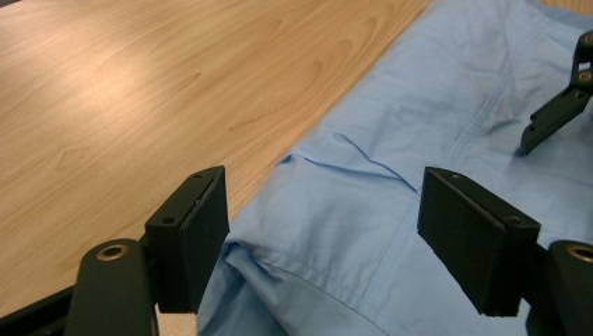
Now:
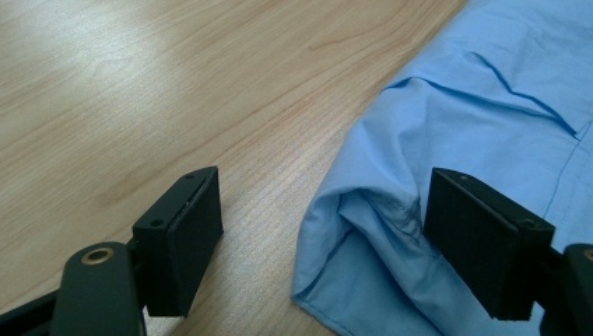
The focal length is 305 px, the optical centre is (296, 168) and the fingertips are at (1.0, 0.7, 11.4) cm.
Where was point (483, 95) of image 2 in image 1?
[345, 166]
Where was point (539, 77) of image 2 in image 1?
[394, 146]
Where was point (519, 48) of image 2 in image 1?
[377, 125]
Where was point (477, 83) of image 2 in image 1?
[341, 157]
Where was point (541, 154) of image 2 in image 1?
[390, 208]
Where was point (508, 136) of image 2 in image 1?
[366, 195]
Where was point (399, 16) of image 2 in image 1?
[307, 93]
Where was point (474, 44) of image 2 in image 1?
[340, 126]
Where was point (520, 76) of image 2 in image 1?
[378, 147]
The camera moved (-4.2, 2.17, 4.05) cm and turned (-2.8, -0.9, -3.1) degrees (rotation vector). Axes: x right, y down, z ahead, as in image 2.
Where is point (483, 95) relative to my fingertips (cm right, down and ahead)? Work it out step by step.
In image 1: (345, 166)
Lens distortion: small
Corrected for the turn = (345, 166) rotated by (2.8, 0.9, 3.1) degrees = (350, 154)
Disparity in x = 350 - 483 = -133 px
Pixels from centre = 350 - 296 = 54 px
Depth = (focal length × move right - pixels from centre × move ahead) / disparity = (305 × (-4.2) - 54 × 4.05) / (-133) = (-1281 - 218.7) / (-133) = -1499.7 / (-133) = 11.3 cm
Right of the camera = (x - centre x) × depth / focal length = (483 - 296) × 11.3 / 305 = 6.9 cm
Down from the camera = (y - centre y) × depth / focal length = (95 - 168) × 11.3 / 305 = -2.7 cm
From the fingertips = (right, down, depth) - fingertips = (6.9, -2.7, 11.3) - (1.0, 0.7, 11.4) = (5.9, -3.4, -0.1) cm
Between the fingers? no
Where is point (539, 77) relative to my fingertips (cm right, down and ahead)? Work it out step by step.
In image 1: (394, 146)
Lens distortion: small
Corrected for the turn = (394, 146) rotated by (2.8, 0.9, 3.1) degrees = (401, 136)
Disparity in x = 401 - 539 = -138 px
Pixels from centre = 401 - 296 = 105 px
Depth = (focal length × move right - pixels from centre × move ahead) / disparity = (305 × (-4.2) - 105 × 4.05) / (-138) = (-1281 - 425.25) / (-138) = -1706.25 / (-138) = 12.4 cm
Right of the camera = (x - centre x) × depth / focal length = (539 - 296) × 12.4 / 305 = 9.9 cm
Down from the camera = (y - centre y) × depth / focal length = (77 - 168) × 12.4 / 305 = -3.7 cm
From the fingertips = (right, down, depth) - fingertips = (9.9, -3.7, 12.4) - (1.0, 0.7, 11.4) = (8.9, -4.4, 1.0) cm
Between the fingers? no
